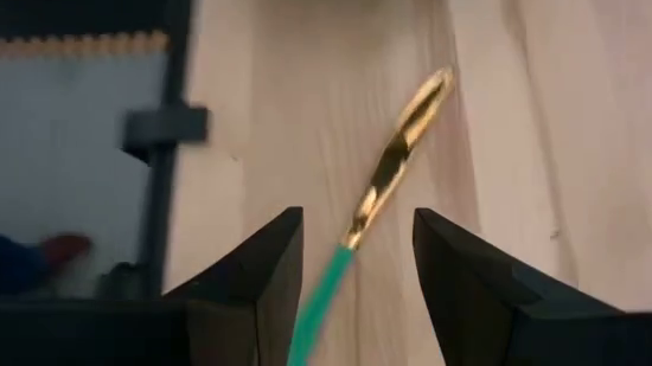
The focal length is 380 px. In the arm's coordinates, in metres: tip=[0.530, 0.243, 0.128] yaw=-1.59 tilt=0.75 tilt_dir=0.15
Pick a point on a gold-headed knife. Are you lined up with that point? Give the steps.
Gold-headed knife: pixel (388, 171)
Going straight down, the gripper lands at: (375, 263)
Offset right in the image ≈ 0.010 m
Offset up in the image ≈ 0.054 m
Image right, in the arm's axes = (cos(yaw), sin(yaw)) = (cos(-1.59), sin(-1.59)) = (-0.019, -1.000)
Image up, in the arm's axes = (-sin(yaw), cos(yaw)) = (1.000, -0.019)
Move = offset right × image right + offset up × image up = 0.010 × (-0.019, -1.000) + 0.054 × (1.000, -0.019) = (0.054, -0.011) m
Target = tip + move = (0.530, 0.243) + (0.054, -0.011) = (0.584, 0.232) m
Length of the move = √(0.054² + (-0.011)²) = 0.055 m
Lined up (within 0.02 m)? 0.055 ≥ 0.02, so no
